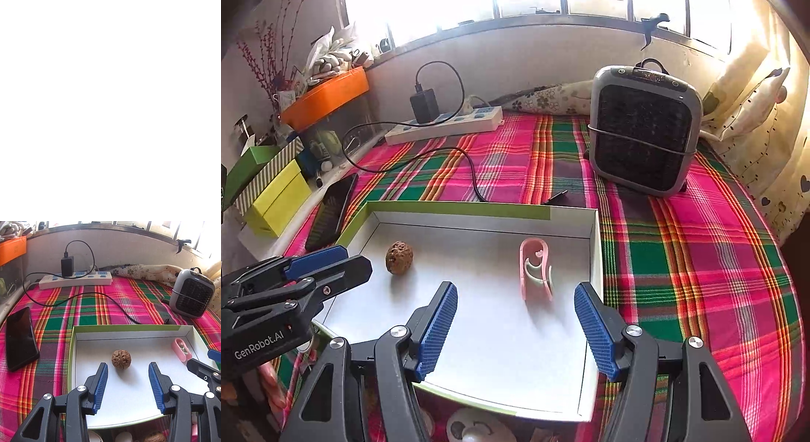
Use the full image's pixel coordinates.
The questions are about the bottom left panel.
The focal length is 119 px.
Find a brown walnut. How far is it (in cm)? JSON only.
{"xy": [121, 359], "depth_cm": 16.3}
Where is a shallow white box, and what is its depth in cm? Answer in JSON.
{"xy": [137, 332], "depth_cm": 21.3}
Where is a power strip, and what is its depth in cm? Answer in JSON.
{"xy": [76, 280], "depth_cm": 32.2}
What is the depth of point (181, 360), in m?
0.20
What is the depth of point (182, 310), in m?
0.30
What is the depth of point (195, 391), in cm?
16.8
